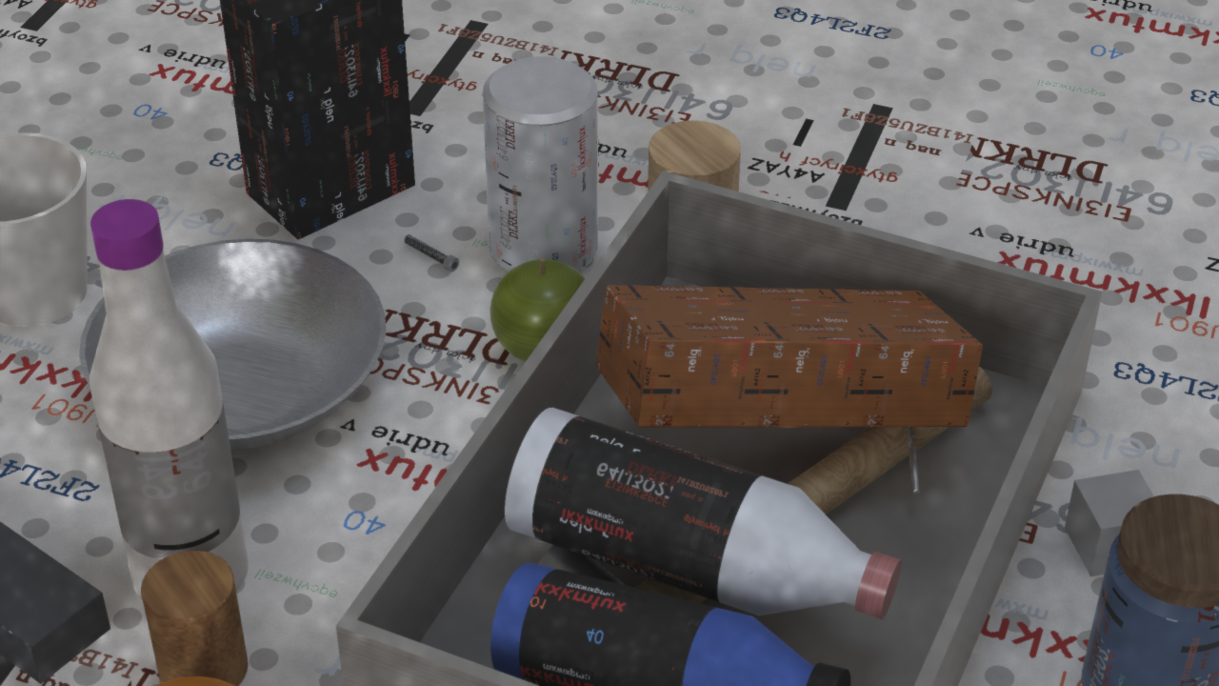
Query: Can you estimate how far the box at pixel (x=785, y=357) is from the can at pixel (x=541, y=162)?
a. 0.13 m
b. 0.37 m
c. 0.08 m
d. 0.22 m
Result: d
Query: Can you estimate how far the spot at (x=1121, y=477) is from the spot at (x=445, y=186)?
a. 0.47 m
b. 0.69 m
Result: a
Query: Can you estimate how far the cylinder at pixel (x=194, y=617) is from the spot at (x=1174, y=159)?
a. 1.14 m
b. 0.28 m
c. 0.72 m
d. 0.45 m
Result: c
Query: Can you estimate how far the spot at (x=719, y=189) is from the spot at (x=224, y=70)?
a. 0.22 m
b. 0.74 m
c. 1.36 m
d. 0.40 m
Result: d
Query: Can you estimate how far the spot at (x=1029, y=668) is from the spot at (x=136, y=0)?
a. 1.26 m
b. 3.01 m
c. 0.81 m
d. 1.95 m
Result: c
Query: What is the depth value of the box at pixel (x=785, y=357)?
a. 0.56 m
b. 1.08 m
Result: b
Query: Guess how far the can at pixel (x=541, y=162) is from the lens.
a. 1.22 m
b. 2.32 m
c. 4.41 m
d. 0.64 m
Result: a
